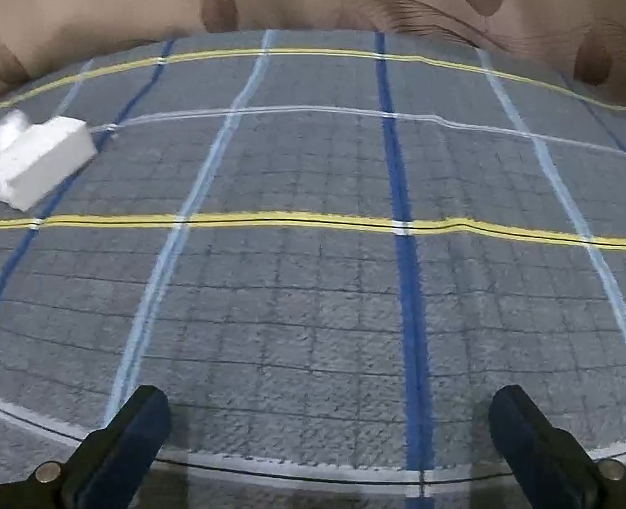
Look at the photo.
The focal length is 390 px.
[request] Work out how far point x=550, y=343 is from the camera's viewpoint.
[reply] 126 millimeters
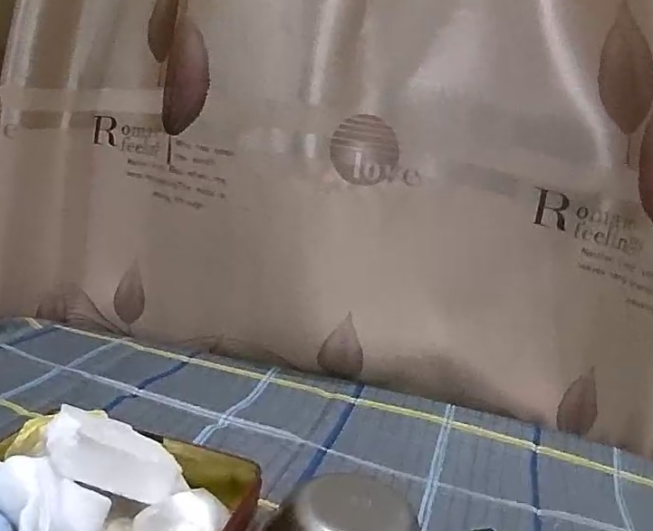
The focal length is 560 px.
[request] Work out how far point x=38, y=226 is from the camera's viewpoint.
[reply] 689 millimeters
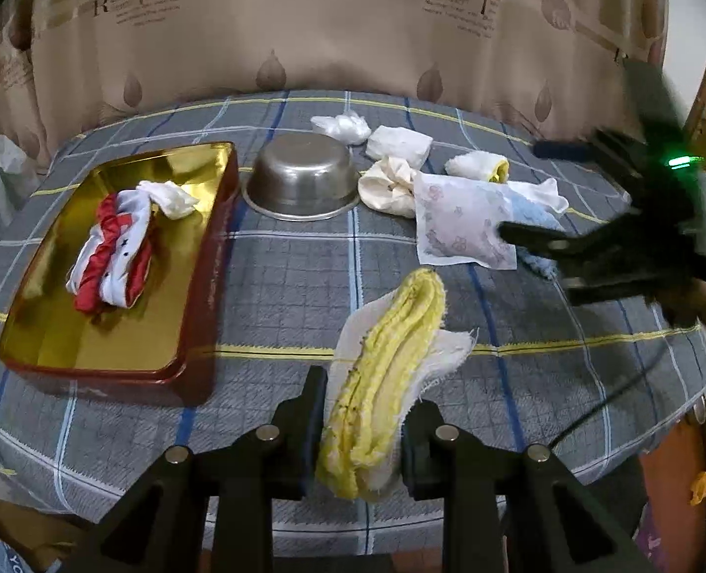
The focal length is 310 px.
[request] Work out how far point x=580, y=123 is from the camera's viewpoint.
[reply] 481 millimeters
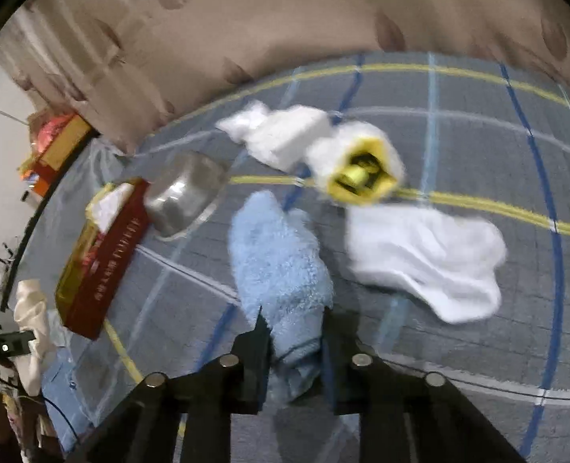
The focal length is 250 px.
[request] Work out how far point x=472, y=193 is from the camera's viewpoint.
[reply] 129 millimeters
